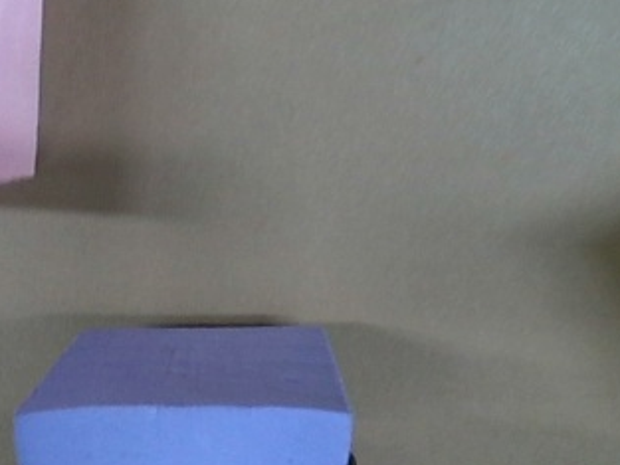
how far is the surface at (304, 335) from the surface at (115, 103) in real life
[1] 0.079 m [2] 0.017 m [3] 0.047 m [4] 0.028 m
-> [1]
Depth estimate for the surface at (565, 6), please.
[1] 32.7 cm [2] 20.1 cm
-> [2]
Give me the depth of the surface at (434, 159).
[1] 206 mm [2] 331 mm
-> [1]
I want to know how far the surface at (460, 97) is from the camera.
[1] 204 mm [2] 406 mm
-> [1]
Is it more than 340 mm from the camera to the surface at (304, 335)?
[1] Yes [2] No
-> [2]
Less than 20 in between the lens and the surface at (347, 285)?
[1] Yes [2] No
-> [1]
